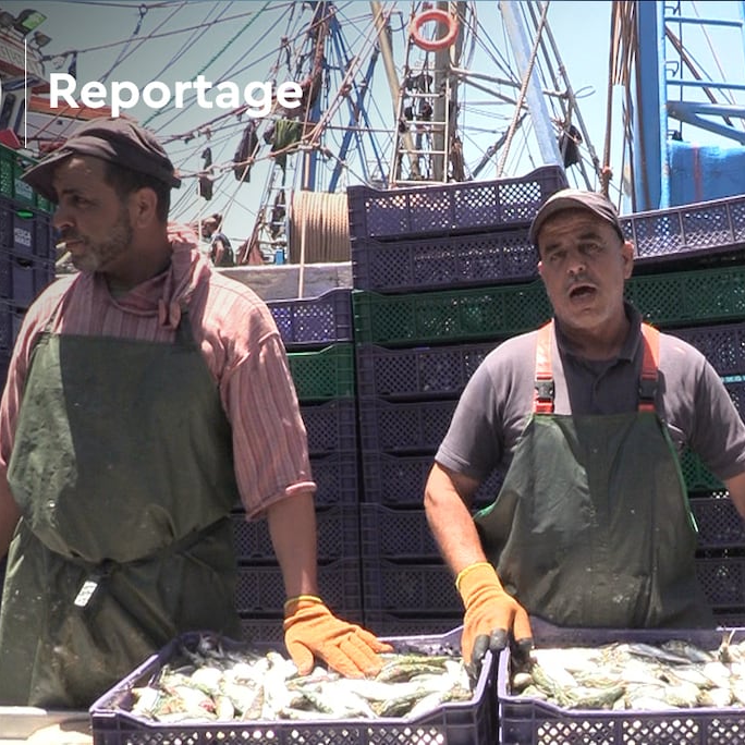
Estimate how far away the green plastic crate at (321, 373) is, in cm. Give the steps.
Edge pixels: (292, 377), (355, 365)
Real size ≈ 25.7 cm
Apparent size = √((355 - 292)² + (377 - 365)²) = 64 px
Focal length ≈ 1110 px
Depth = focal length × real size / apparent size = 1110 × 25.7 / 64 = 445.7 cm
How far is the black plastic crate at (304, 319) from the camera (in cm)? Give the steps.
Edge pixels: (277, 329), (352, 313)
Real size ≈ 31.1 cm
Apparent size = √((352 - 277)² + (329 - 313)²) = 77 px
Depth = focal length × real size / apparent size = 1110 × 31.1 / 77 = 448.3 cm
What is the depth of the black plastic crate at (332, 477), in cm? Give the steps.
Edge pixels: (335, 452), (335, 506)
Real size ≈ 21.2 cm
Apparent size = 506 - 452 = 54 px
Depth = focal length × real size / apparent size = 1110 × 21.2 / 54 = 435.8 cm
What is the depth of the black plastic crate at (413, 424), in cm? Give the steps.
Edge pixels: (359, 425), (449, 425)
Real size ≈ 35.5 cm
Apparent size = 449 - 359 = 90 px
Depth = focal length × real size / apparent size = 1110 × 35.5 / 90 = 437.8 cm
